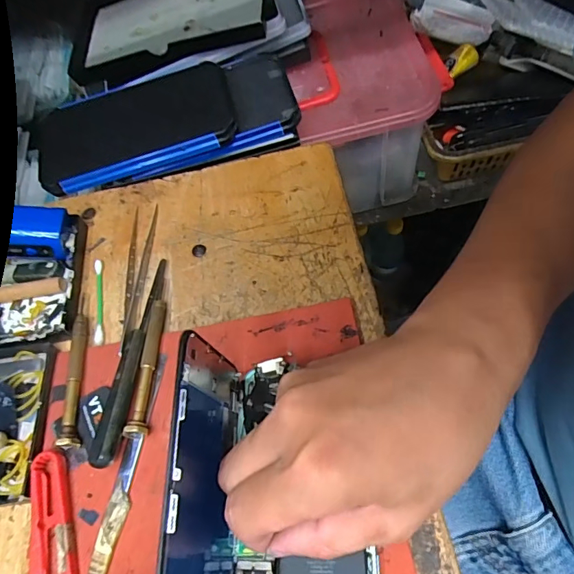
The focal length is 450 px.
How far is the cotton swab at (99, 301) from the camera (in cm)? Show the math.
Edges: (98, 259), (98, 345)
Actual span across the line of sight ~ 6.2 cm
Apparent span = 345 - 259 = 86 px
Depth = focal length * actual span / apparent span = 450 * 6.2 / 86 = 32.4 cm
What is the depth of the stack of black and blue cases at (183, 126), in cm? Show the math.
Edges: (37, 159), (294, 92)
Actual span across the line of sight ~ 23.6 cm
Apparent span = sqrt((294 - 37)**2 + (159 - 92)**2) = 266 px
Depth = focal length * actual span / apparent span = 450 * 23.6 / 266 = 39.9 cm
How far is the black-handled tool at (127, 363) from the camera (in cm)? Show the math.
Edges: (165, 260), (96, 468)
Actual span across the line of sight ~ 14.1 cm
Apparent span = sqrt((165 - 96)**2 + (468 - 260)**2) = 219 px
Depth = focal length * actual span / apparent span = 450 * 14.1 / 219 = 29.0 cm
